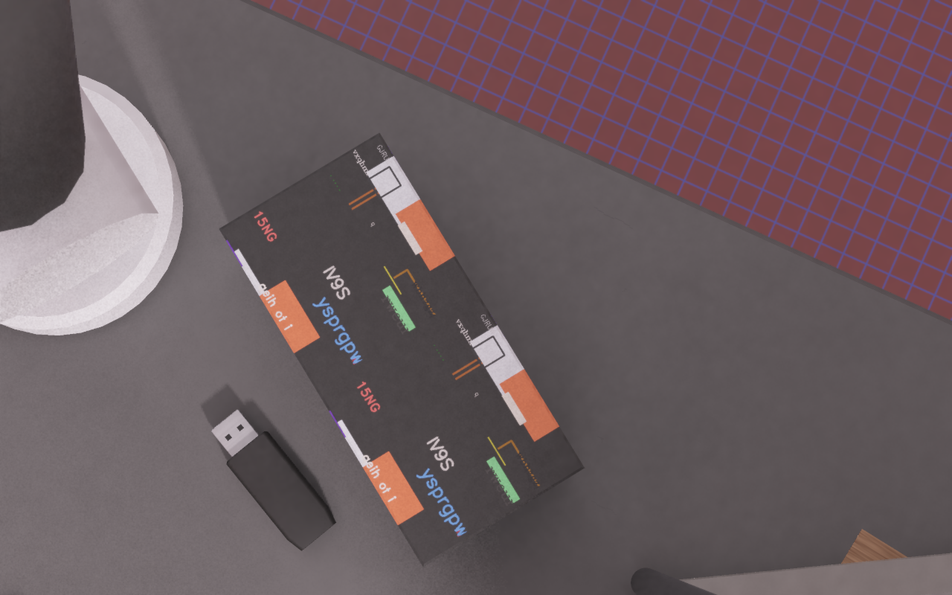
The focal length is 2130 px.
Q: What is the depth value of the spot at [886, 561]? Answer in cm. A rough figure will do. Number only.
A: 74
Q: How long would a straight line from the plug at [274, 481] to the box at [401, 349] be? Answer in cm. A rough figure will do. Number only.
A: 9
Q: Of the spot at [796, 146] and the box at [401, 349], is the latter farther from the camera?
A: no
